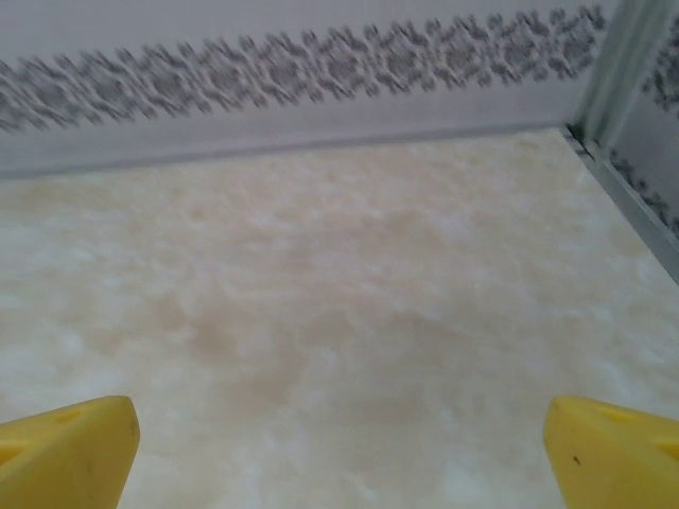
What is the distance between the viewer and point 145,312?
0.300m

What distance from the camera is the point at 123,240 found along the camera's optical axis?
34.9 centimetres

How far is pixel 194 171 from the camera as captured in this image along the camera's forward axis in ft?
1.344

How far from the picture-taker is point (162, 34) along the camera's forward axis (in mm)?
369

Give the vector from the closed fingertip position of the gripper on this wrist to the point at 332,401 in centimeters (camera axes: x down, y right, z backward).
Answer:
(5.1, -0.5, -16.0)

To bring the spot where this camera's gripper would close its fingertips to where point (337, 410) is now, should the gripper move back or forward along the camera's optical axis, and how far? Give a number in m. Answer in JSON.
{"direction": "forward", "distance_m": 0.156}

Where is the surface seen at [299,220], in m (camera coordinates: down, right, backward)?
(-0.033, -0.034, -0.358)

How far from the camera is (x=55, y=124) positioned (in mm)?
427

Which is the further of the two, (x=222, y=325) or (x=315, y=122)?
(x=315, y=122)

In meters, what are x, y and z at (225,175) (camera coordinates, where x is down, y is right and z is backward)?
(-0.081, -0.111, -0.404)

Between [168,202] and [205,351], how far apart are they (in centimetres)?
16.7

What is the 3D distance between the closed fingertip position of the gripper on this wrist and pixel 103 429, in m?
0.049

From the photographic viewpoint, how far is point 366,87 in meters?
0.410

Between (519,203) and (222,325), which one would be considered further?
(519,203)

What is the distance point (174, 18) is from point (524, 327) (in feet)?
1.249

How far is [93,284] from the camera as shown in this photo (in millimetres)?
318

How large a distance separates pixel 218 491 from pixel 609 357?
0.821 feet

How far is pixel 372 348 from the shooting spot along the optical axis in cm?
27.6

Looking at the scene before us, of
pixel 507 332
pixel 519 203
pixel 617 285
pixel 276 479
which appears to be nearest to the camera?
pixel 276 479

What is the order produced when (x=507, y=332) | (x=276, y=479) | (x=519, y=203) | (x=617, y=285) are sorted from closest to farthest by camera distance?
(x=276, y=479)
(x=507, y=332)
(x=617, y=285)
(x=519, y=203)

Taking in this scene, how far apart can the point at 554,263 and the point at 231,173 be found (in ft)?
0.974

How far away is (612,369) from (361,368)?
158 mm

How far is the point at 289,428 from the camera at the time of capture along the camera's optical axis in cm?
24.3

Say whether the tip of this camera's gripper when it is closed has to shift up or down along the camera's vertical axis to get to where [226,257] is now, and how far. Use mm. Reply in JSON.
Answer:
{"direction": "up", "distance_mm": 37}

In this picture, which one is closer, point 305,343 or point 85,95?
point 305,343

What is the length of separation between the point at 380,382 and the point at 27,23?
42.4cm

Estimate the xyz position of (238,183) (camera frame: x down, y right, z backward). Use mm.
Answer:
(-71, -96, -395)
